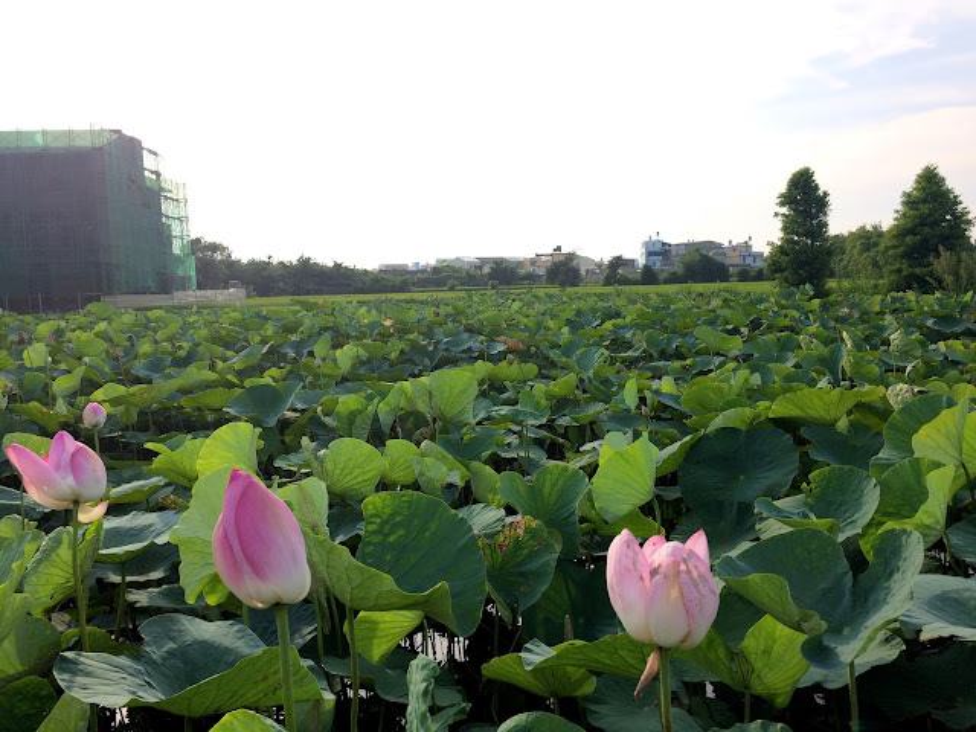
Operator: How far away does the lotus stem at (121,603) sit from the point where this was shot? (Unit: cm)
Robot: 153.4cm.
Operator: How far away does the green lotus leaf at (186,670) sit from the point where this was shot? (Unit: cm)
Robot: 146.0cm.
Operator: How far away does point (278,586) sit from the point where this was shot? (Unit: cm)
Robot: 141.5cm.
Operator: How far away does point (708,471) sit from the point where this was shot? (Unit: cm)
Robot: 157.4cm.
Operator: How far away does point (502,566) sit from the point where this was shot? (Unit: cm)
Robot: 150.1cm.
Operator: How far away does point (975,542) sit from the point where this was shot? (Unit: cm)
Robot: 150.1cm.
